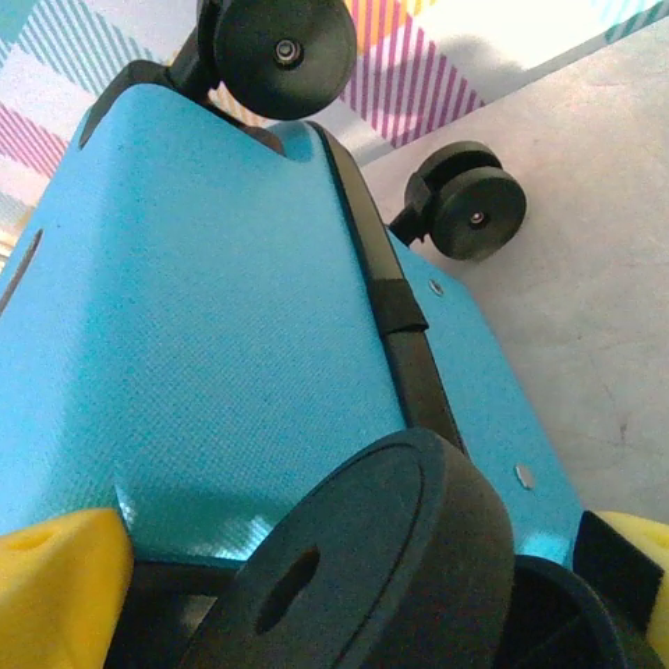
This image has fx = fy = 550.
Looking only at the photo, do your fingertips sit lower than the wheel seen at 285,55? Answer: yes
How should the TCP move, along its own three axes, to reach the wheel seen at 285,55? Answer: 2.3 cm left, 7.7 cm up and 17.0 cm forward
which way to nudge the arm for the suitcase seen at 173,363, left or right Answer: left
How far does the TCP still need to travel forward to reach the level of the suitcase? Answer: 4.1 cm
